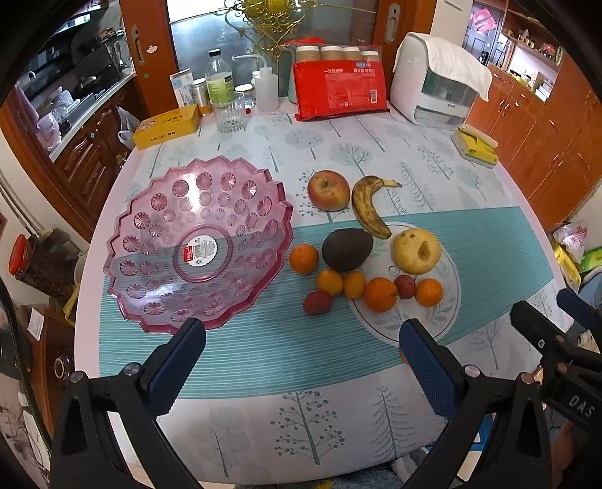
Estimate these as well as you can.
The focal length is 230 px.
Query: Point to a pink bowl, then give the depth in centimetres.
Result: (x=196, y=245), 33.1 cm
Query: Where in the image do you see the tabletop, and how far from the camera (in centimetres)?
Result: (x=240, y=361), 25.9 cm
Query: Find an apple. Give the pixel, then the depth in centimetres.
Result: (x=328, y=190), 33.0 cm
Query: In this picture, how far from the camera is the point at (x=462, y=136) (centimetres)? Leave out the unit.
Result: 47.3
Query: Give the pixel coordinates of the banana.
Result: (x=371, y=207)
